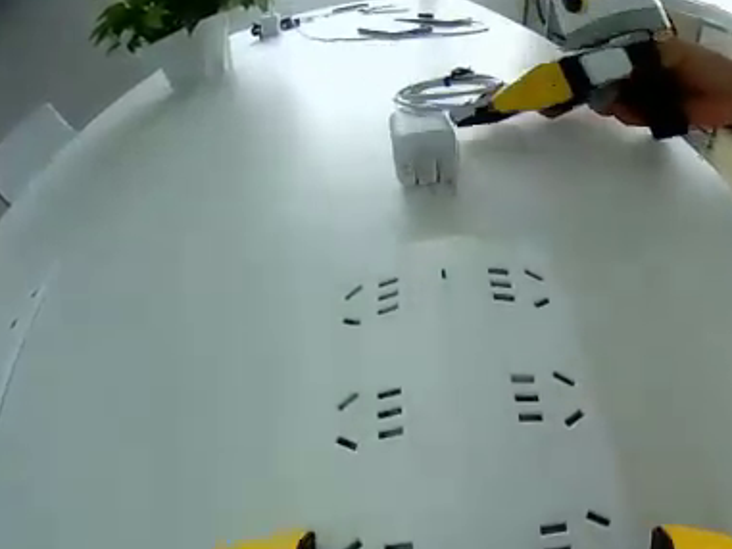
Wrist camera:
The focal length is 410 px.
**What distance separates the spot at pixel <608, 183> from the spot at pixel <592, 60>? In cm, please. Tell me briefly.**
From the spot at pixel <608, 183> to the spot at pixel <592, 60> it is 8.4 centimeters.

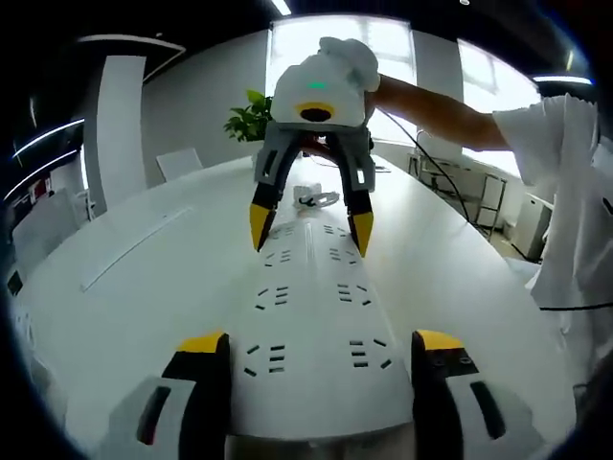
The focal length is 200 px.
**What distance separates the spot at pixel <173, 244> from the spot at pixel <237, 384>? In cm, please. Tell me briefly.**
From the spot at pixel <173, 244> to the spot at pixel <237, 384> it is 24.7 centimeters.

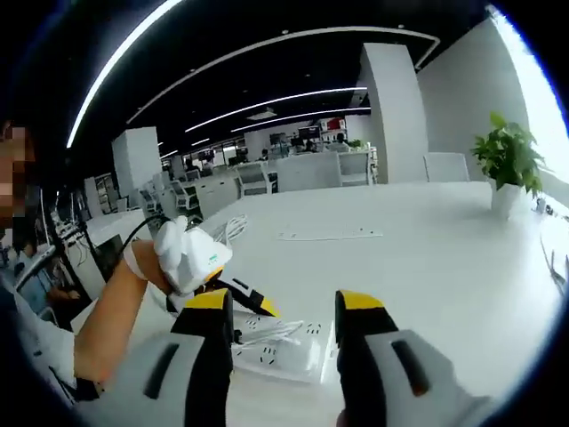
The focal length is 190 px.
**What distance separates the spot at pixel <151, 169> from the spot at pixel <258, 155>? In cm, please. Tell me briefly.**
From the spot at pixel <151, 169> to the spot at pixel <258, 155> it is 293.3 centimeters.

